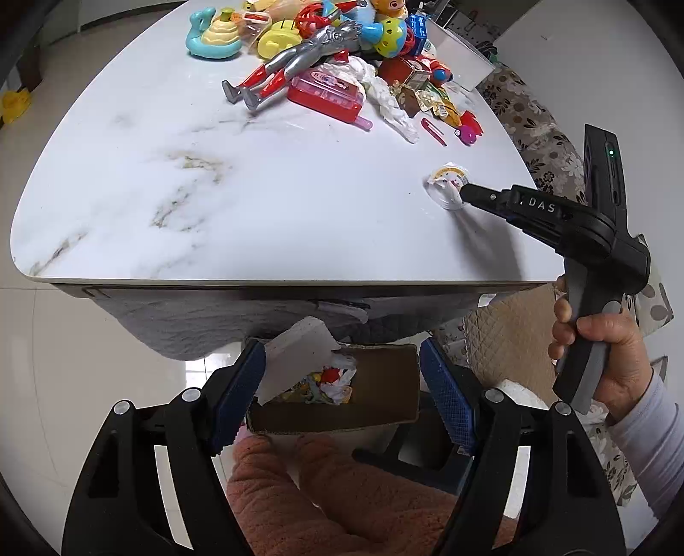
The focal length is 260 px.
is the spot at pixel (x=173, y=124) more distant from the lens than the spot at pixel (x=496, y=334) no
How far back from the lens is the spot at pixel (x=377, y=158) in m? 0.232 metres
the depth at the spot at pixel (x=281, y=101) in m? 0.209 metres
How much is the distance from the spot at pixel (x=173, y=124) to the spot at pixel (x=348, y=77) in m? 0.183 metres
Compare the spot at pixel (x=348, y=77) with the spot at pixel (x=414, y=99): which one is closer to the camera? the spot at pixel (x=348, y=77)
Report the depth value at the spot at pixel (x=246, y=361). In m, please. 0.093 metres
